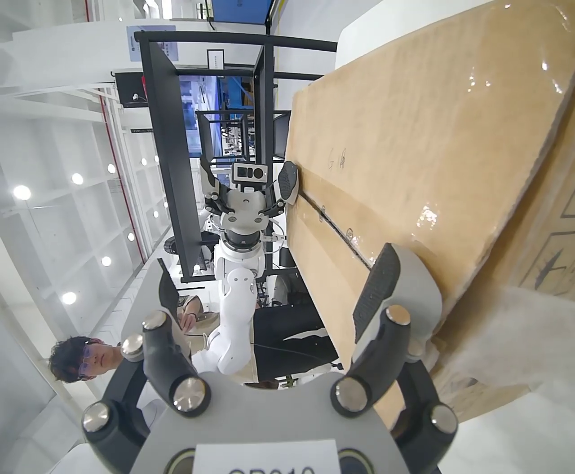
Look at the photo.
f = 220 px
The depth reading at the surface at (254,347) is 104.0 cm.
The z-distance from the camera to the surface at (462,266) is 7.5 cm.
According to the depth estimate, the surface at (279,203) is 30.5 cm from the camera.
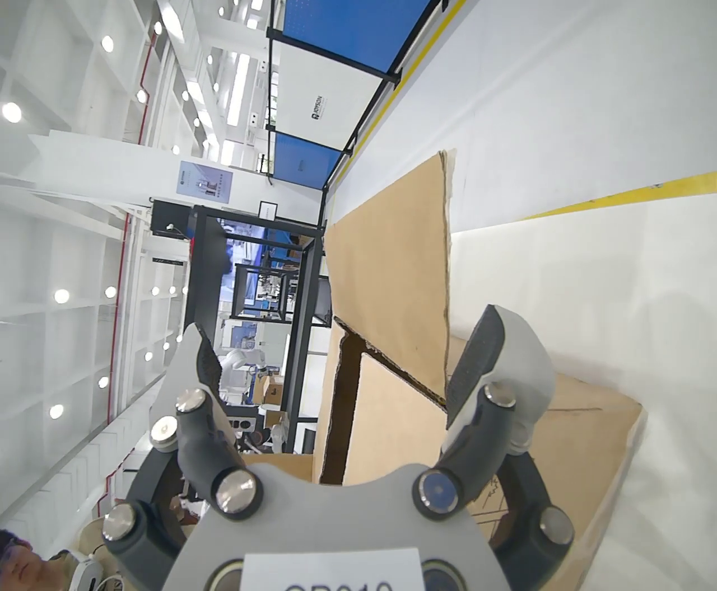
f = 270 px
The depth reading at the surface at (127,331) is 456.3 cm.
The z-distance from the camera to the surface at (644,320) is 17.6 cm.
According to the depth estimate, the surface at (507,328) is 8.3 cm from the camera.
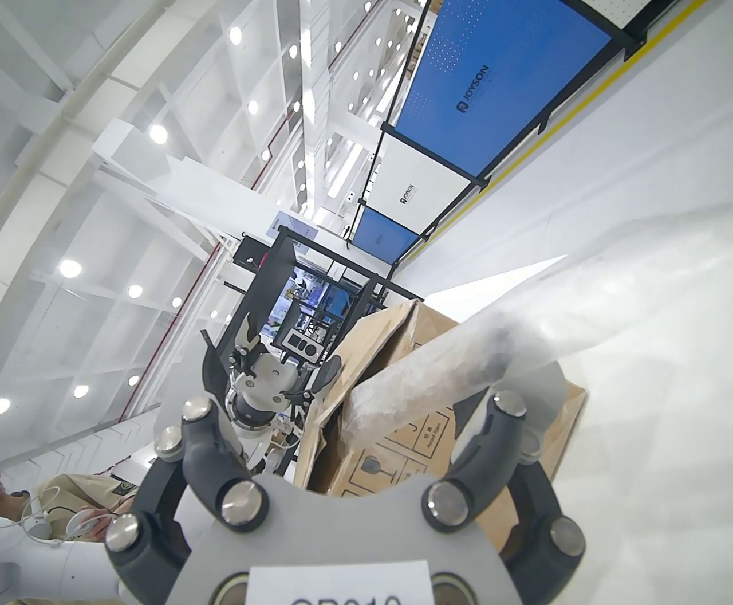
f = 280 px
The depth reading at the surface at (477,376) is 8.9 cm.
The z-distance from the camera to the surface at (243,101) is 412.4 cm.
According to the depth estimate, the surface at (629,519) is 14.5 cm from the camera.
